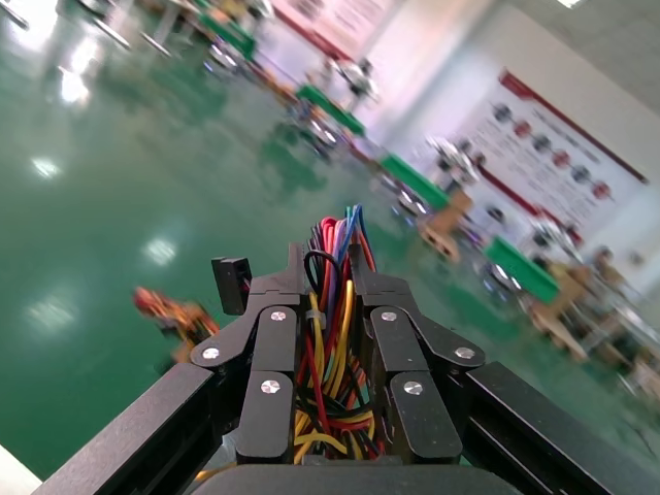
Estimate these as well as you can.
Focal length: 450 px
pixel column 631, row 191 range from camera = 6039 mm
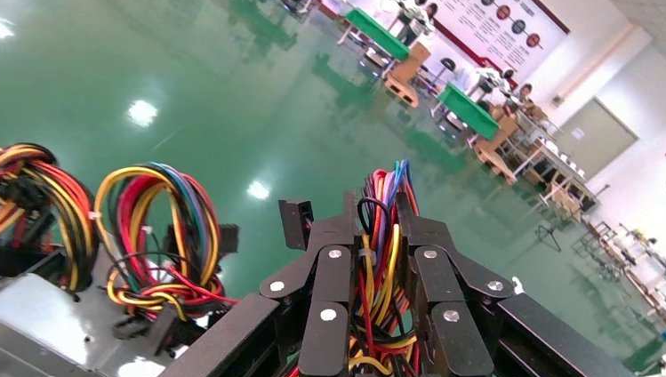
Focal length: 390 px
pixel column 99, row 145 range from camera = 1587 mm
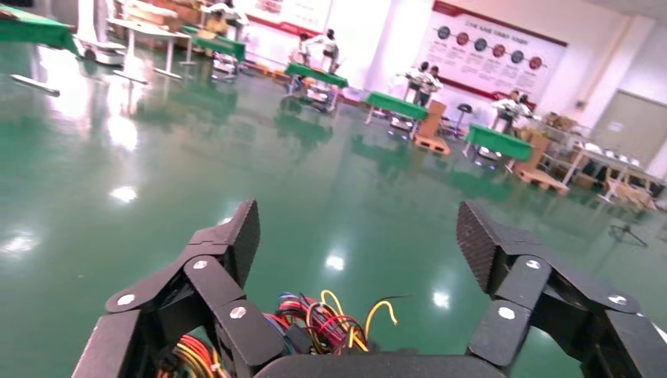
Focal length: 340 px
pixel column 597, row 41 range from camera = 5388 mm
